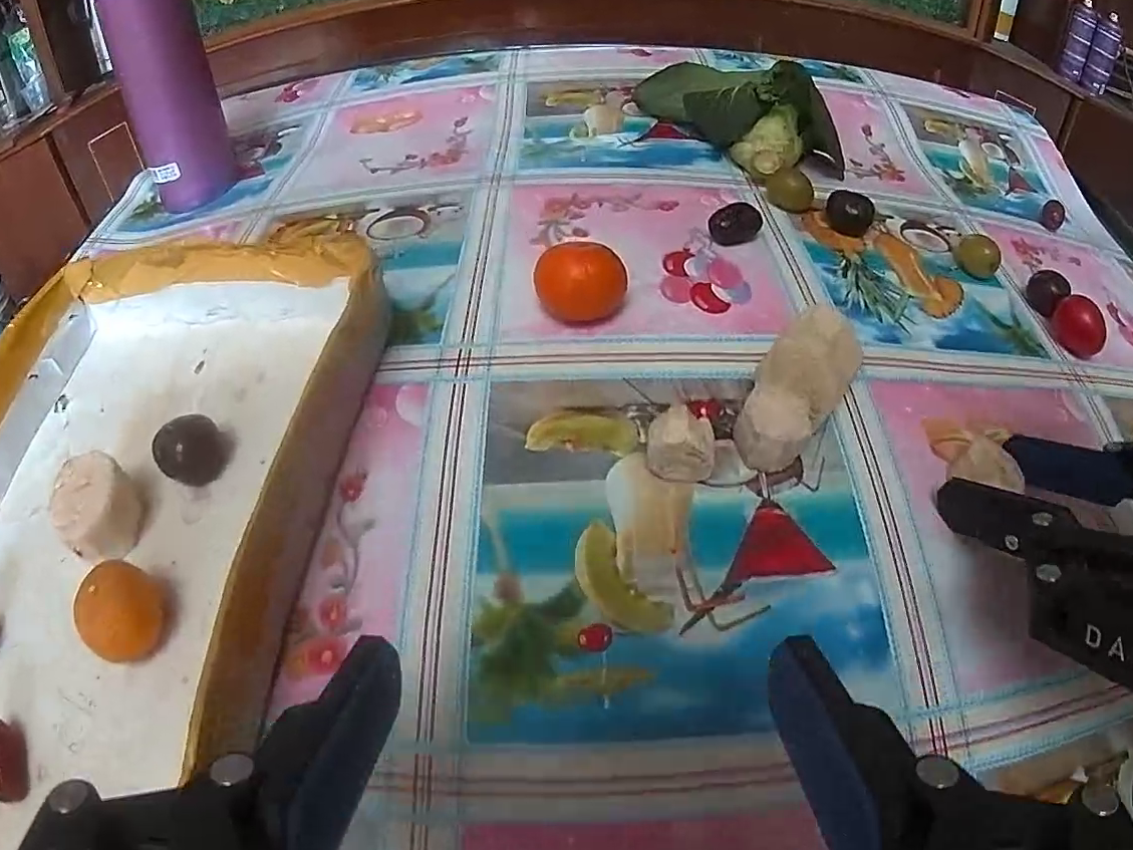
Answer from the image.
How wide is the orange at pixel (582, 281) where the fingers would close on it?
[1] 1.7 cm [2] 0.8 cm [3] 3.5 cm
[3]

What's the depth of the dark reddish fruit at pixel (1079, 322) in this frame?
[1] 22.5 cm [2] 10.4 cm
[1]

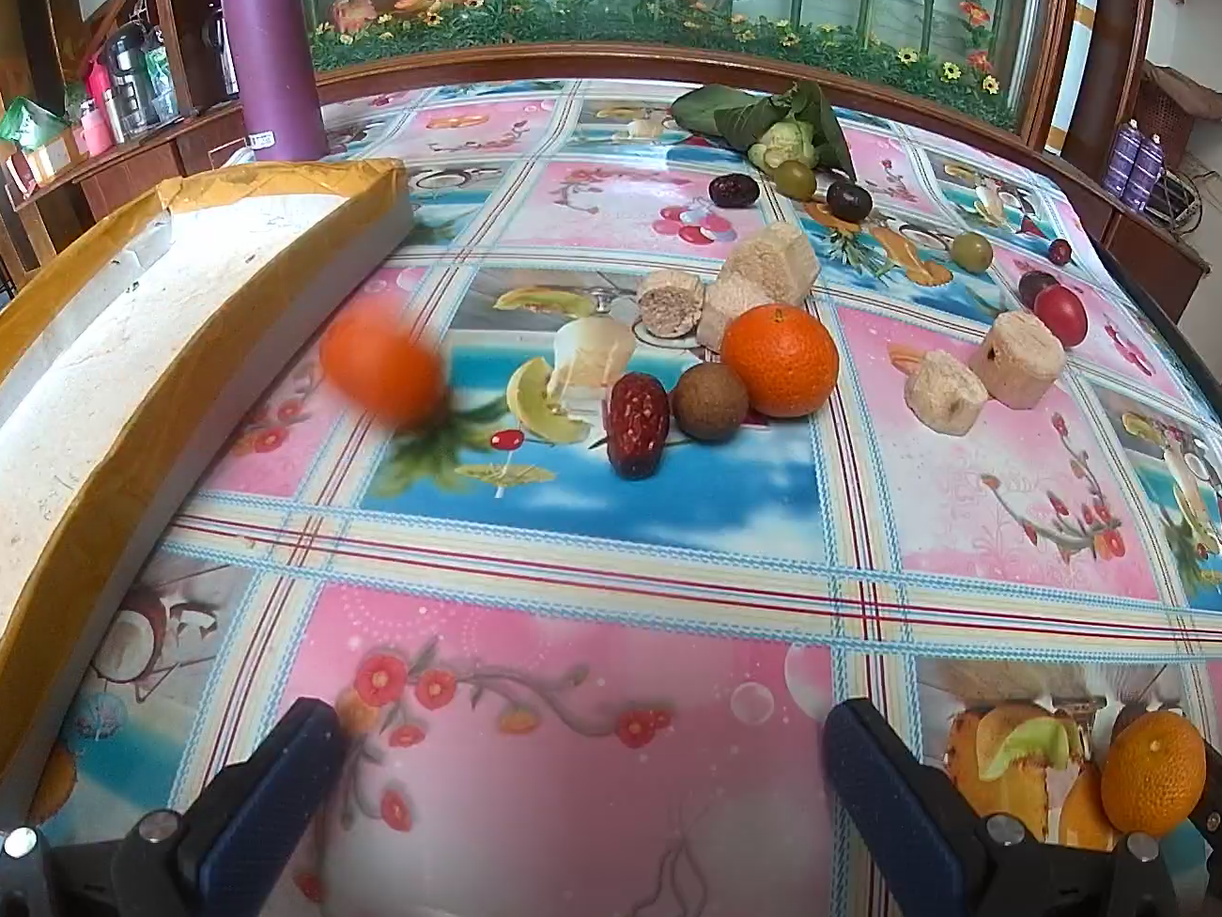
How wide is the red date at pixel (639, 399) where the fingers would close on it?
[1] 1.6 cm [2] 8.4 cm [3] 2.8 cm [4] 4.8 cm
[1]

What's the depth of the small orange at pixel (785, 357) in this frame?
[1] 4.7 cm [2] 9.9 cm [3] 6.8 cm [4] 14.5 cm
[4]

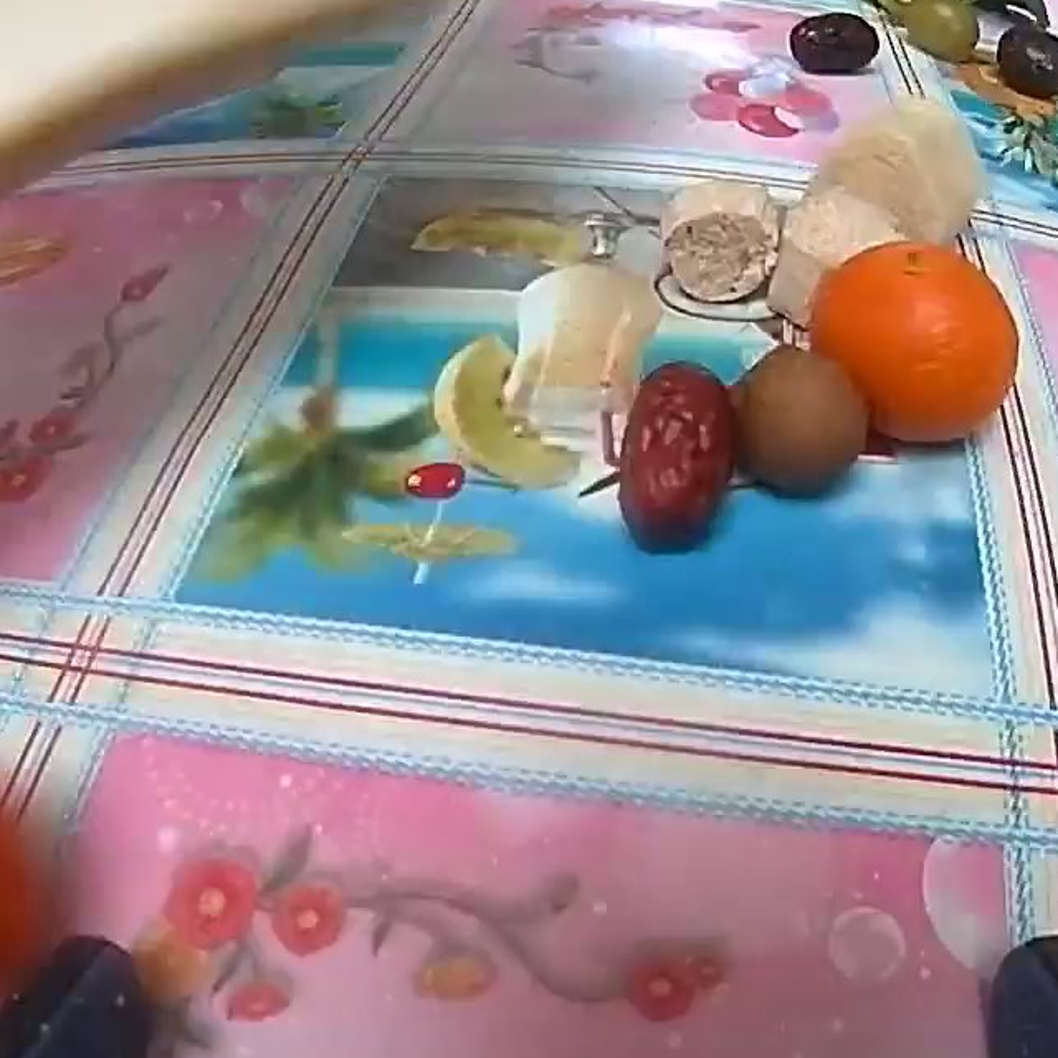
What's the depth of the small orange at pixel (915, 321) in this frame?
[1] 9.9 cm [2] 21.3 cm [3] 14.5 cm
[3]

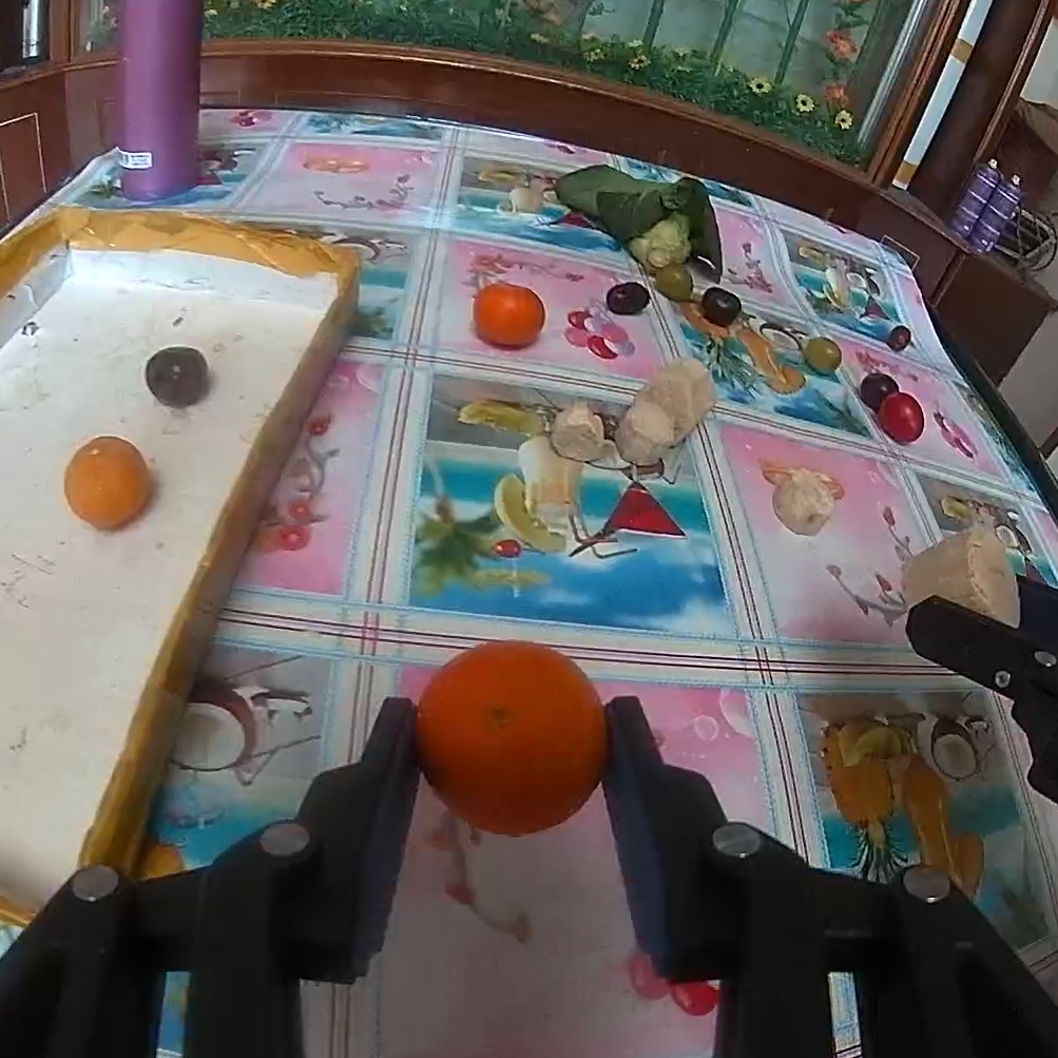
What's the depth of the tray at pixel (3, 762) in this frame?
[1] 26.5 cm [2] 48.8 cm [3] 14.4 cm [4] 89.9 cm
[3]

